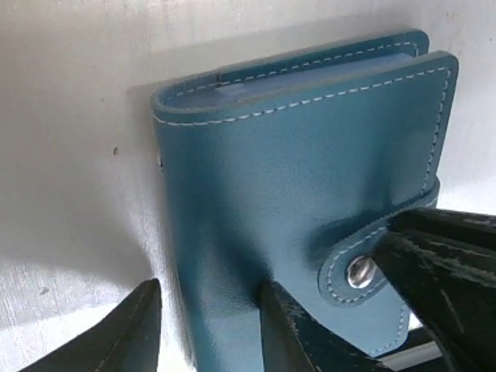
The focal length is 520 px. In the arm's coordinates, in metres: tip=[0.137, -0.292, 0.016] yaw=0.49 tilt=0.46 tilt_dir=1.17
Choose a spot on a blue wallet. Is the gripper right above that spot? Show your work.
Blue wallet: pixel (293, 153)
Spot straight below the gripper: (209, 291)
Offset right in the image ≈ 0.020 m
Offset up in the image ≈ 0.042 m
Image right, in the arm's axes = (cos(yaw), sin(yaw)) = (cos(0.49), sin(0.49)) = (0.882, 0.471)
Image up, in the arm's axes = (-sin(yaw), cos(yaw)) = (-0.471, 0.882)
Move = offset right × image right + offset up × image up = 0.020 × (0.882, 0.471) + 0.042 × (-0.471, 0.882) = (-0.002, 0.046) m
Goal = tip + move = (0.137, -0.292) + (-0.002, 0.046) = (0.135, -0.246) m
Distance to move = √((-0.002)² + 0.046²) = 0.046 m
Lined up (within 0.02 m)? 0.046 ≥ 0.02, so no
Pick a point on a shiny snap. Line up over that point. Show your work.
Shiny snap: pixel (363, 269)
Spot straight below the gripper: (209, 291)
Offset right in the image ≈ 0.045 m
Offset up in the image ≈ 0.002 m
Image right, in the arm's axes = (cos(yaw), sin(yaw)) = (cos(0.49), sin(0.49)) = (0.882, 0.471)
Image up, in the arm's axes = (-sin(yaw), cos(yaw)) = (-0.471, 0.882)
Move = offset right × image right + offset up × image up = 0.045 × (0.882, 0.471) + 0.002 × (-0.471, 0.882) = (0.039, 0.023) m
Goal = tip + move = (0.137, -0.292) + (0.039, 0.023) = (0.176, -0.269) m
Distance to move = √(0.039² + 0.023²) = 0.045 m
Lined up to begin with (within 0.02 m)? 0.045 ≥ 0.02, so no
